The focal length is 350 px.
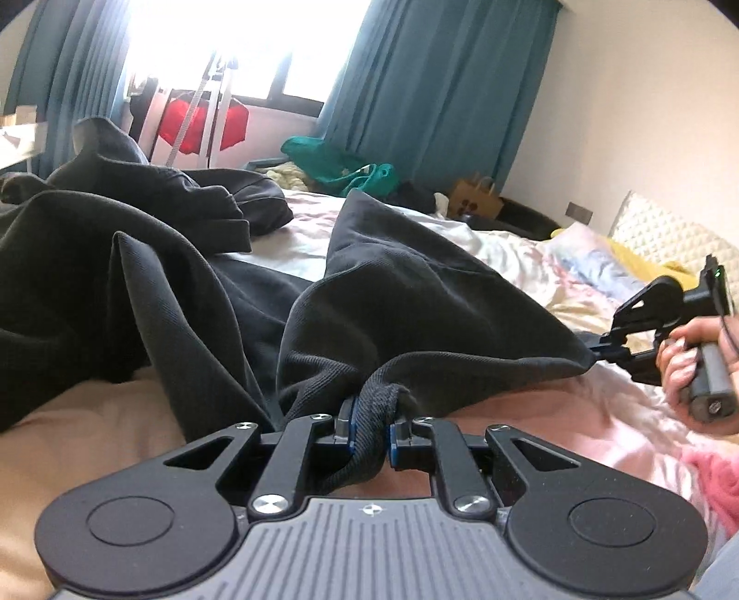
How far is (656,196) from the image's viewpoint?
3.752 ft

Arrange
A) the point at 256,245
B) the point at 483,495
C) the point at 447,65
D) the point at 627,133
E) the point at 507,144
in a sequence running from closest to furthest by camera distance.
the point at 483,495, the point at 256,245, the point at 627,133, the point at 447,65, the point at 507,144

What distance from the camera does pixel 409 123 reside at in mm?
1702

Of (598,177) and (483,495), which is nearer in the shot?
(483,495)

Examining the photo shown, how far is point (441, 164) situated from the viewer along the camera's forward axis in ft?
6.215

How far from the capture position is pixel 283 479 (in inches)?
2.70

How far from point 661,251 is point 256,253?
1.559 meters

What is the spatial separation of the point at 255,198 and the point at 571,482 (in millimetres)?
538

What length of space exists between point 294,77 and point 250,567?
6.960ft

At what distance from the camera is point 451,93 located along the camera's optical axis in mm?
1666

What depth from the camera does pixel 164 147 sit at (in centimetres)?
105.8

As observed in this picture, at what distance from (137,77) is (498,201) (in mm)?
2143

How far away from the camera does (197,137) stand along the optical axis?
1086 mm

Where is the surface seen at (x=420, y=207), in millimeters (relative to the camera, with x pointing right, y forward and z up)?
(219, 1530, 530)

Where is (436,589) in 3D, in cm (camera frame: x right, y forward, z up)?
(1.0, 4.0, -4.0)

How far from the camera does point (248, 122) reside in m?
1.510

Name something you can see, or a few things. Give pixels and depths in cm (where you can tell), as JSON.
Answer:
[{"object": "black garment", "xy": [194, 258]}, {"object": "bed", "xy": [485, 249], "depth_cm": 83.7}]

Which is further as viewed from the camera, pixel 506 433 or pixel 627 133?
pixel 627 133
